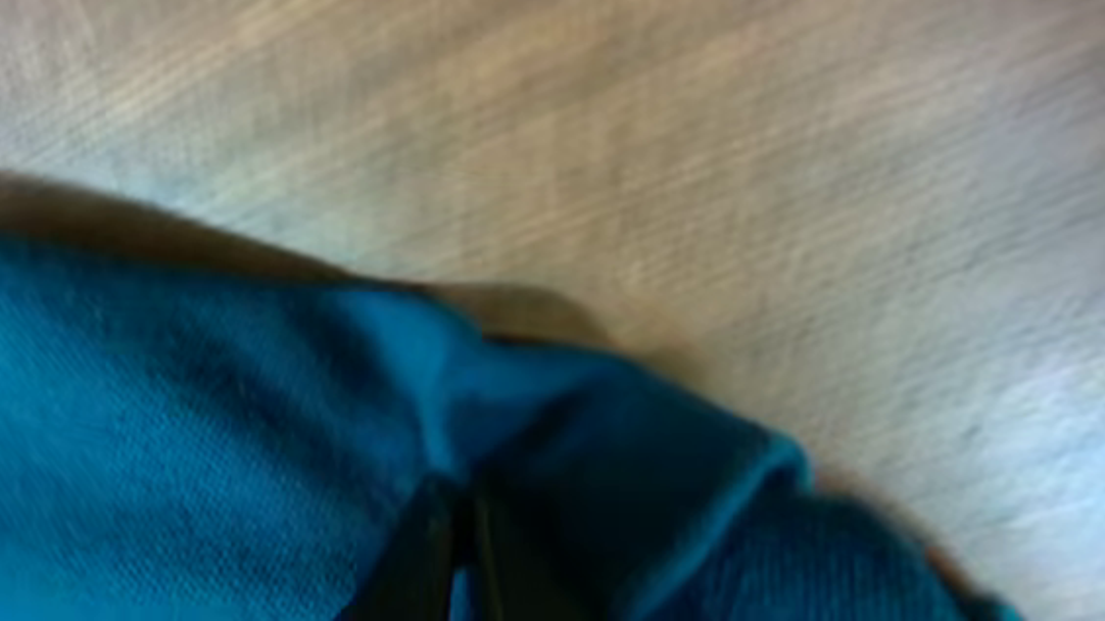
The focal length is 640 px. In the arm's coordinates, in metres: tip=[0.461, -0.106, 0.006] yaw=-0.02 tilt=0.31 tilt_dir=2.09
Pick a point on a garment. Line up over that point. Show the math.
Garment: at (157, 437)
Spot straight below the gripper: (484, 472)
Gap right in the image ~ -0.057 m
Gap up in the image ~ 0.002 m
Image right, in the arm's axes = (cos(yaw), sin(yaw)) = (cos(-0.02), sin(-0.02)) = (1.000, -0.020)
Image up, in the arm's axes = (-sin(yaw), cos(yaw)) = (0.020, 1.000)
Move = gap right * image right + gap up * image up = -0.057 * (1.000, -0.020) + 0.002 * (0.020, 1.000) = (-0.057, 0.003) m
Target = tip + move = (0.461, -0.106) + (-0.057, 0.003) = (0.404, -0.103) m
Length of the move = sqrt((-0.057)**2 + 0.003**2) = 0.057 m
Lined up already (within 0.02 m)? 0.057 >= 0.02, so no
